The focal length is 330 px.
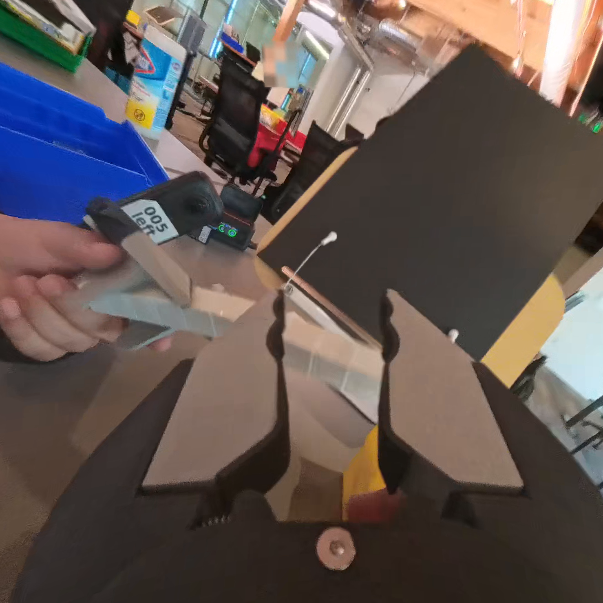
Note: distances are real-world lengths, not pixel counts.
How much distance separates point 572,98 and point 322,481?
5689 mm

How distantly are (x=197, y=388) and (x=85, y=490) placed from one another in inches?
1.13

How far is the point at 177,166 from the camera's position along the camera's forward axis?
2.740ft

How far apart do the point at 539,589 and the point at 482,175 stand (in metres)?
0.48

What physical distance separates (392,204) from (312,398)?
10.39 inches

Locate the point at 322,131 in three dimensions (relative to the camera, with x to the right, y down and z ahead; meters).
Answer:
(0.143, -1.057, 2.121)

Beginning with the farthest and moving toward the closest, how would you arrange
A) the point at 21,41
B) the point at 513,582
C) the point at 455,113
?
the point at 21,41
the point at 455,113
the point at 513,582

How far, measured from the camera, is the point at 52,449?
0.750 feet

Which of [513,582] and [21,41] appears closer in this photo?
[513,582]

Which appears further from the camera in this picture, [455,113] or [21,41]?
[21,41]

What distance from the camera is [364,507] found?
0.22 m

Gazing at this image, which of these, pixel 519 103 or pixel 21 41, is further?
pixel 21 41

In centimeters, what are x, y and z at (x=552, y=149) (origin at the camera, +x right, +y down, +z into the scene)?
(34.1, -20.6, 42.5)

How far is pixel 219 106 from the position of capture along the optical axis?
2683 mm

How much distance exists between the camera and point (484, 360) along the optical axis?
355 mm

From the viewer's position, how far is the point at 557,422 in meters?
3.37

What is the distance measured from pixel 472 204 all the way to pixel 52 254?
0.43m

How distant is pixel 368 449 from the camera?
0.969 feet

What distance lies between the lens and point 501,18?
13.978 feet

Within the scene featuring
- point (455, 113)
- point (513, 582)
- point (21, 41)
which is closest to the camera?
point (513, 582)

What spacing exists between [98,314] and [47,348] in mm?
44

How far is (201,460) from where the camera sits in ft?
0.22

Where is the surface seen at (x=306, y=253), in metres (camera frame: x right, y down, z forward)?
(0.008, -0.058, 0.413)
